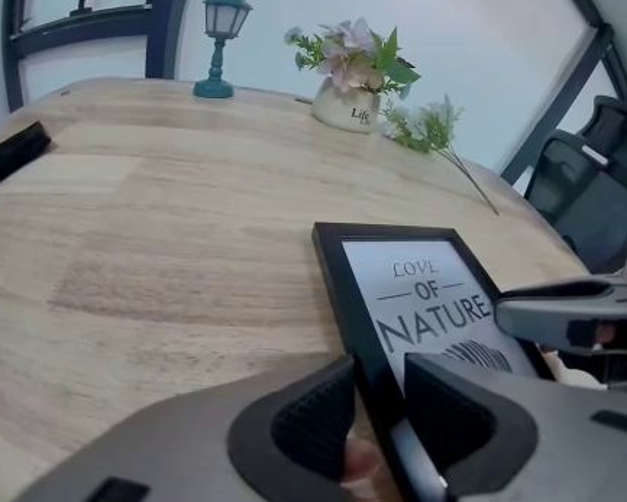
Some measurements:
Can you tell how far the white pot at (341, 110) is from the camera? I need it in metres. It's about 0.333 m away.
depth of the spot at (564, 284)
I need it in metres. 0.106 m or so.
The spot at (293, 227) is how far from the camera? I need it in metres. I'd estimate 0.167 m.
Distance, the white pot at (341, 110) to the spot at (371, 385)? I need it in metres. Roughly 0.388 m in a straight line.
Depth order question: does the spot at (404, 178) come after the spot at (433, 65) going away from the camera? No
The spot at (299, 133) or the spot at (371, 385): which one is nearer the camera? I'd say the spot at (371, 385).
Tell me the distance from the viewpoint to the spot at (217, 115). I need it in metres. Looks like 0.290 m.
